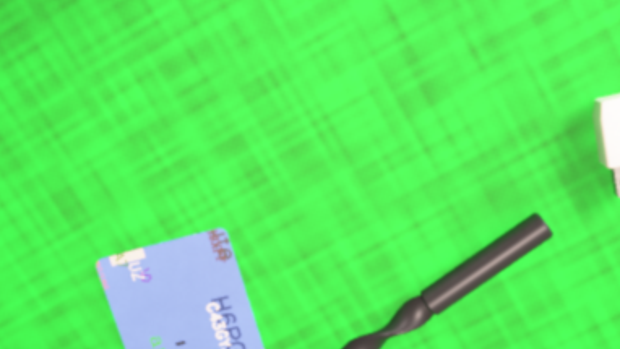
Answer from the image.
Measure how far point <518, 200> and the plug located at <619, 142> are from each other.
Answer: 4.1 centimeters.
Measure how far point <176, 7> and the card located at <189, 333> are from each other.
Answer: 12.8 centimeters.
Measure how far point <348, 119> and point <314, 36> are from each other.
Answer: 3.3 centimeters.
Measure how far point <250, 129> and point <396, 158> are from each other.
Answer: 5.6 centimeters.
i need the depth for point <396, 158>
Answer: 28.0 centimeters.
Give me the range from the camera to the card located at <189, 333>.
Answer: 30.0 centimeters.
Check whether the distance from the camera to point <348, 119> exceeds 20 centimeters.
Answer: Yes.
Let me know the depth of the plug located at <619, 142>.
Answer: 26.6 centimeters.
